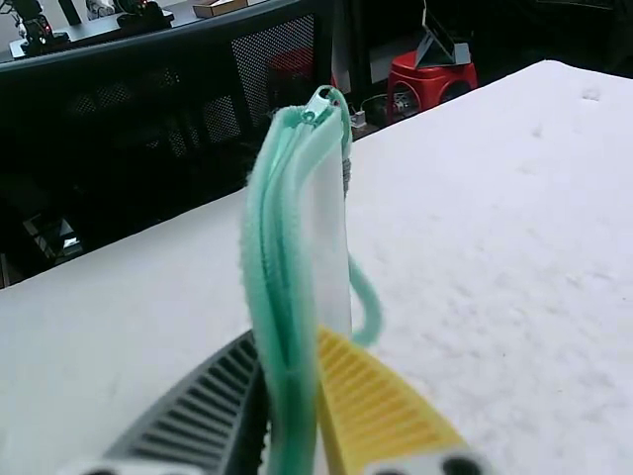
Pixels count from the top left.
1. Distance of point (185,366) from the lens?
34.6 centimetres
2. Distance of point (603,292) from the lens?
33.3 centimetres
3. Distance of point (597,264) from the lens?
35.6 centimetres
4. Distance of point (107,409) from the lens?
32.8 centimetres
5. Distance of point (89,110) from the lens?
53.2 centimetres
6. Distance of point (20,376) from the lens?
36.8 centimetres
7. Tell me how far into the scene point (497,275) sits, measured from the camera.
36.4 centimetres
